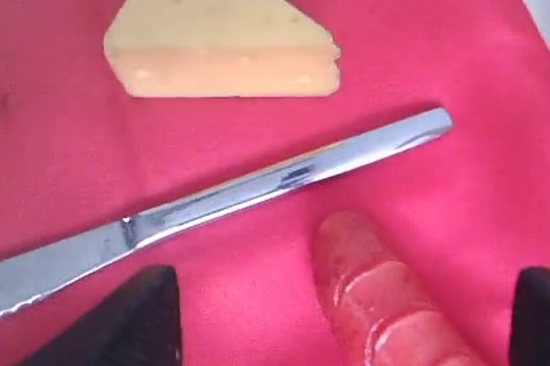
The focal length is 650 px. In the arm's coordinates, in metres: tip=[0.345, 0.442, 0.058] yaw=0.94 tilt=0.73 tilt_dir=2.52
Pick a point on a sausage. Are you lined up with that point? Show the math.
Sausage: at (406, 350)
Spot straight below the gripper: (344, 340)
Offset right in the image ~ 0.017 m
Offset up in the image ~ -0.003 m
Image right, in the arm's axes = (cos(yaw), sin(yaw)) = (cos(0.94), sin(0.94)) = (0.590, 0.808)
Image up, in the arm's axes = (-sin(yaw), cos(yaw)) = (-0.808, 0.590)
Move = offset right * image right + offset up * image up = 0.017 * (0.590, 0.808) + (-0.003) * (-0.808, 0.590) = (0.012, 0.012) m
New position = tip + move = (0.345, 0.442) + (0.012, 0.012) = (0.357, 0.454) m
Distance to move = sqrt(0.012**2 + 0.012**2) = 0.017 m
Lined up (within 0.02 m)? 0.017 < 0.02, so yes
